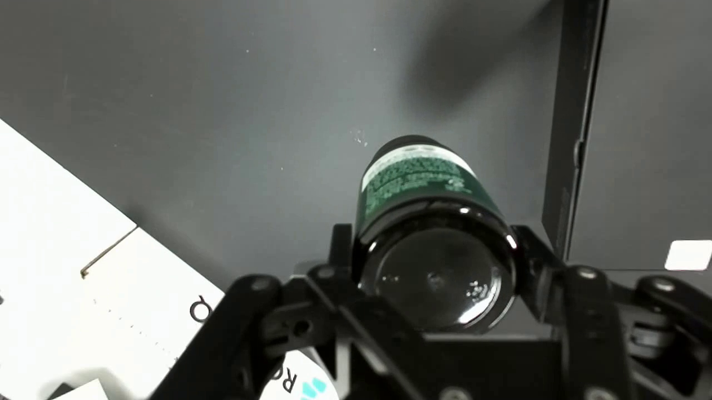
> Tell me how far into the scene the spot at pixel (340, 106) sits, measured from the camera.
36.8 centimetres
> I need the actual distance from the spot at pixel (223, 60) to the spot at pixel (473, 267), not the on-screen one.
31.1 centimetres
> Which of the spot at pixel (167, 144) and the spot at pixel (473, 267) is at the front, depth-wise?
the spot at pixel (473, 267)
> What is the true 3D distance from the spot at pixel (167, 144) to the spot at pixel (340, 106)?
19.0 centimetres
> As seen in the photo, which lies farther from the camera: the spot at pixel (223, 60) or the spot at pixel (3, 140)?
the spot at pixel (3, 140)
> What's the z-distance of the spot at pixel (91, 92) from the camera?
40.8 centimetres
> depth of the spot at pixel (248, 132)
39.8 centimetres
